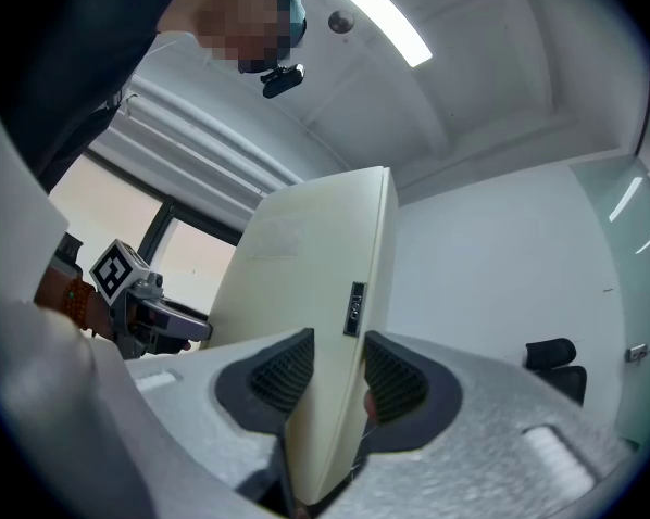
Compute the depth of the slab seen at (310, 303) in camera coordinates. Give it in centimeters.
Roughly 12.5 cm
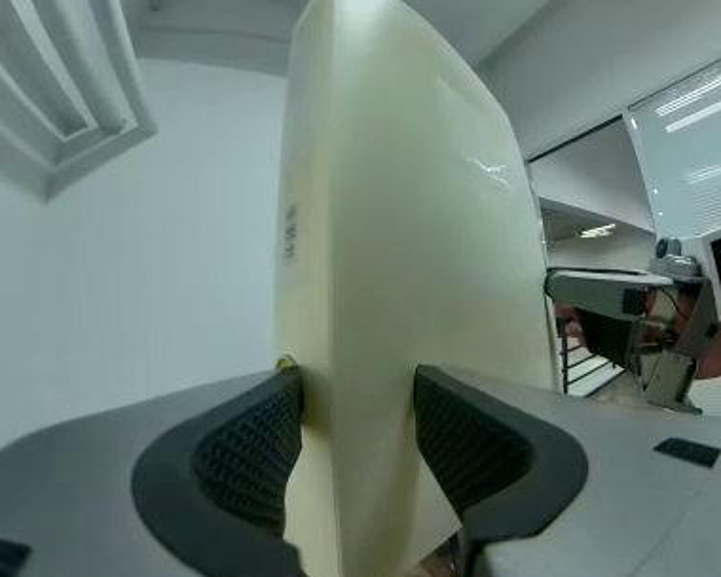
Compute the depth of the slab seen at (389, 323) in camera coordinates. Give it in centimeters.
Roughly 12.1 cm
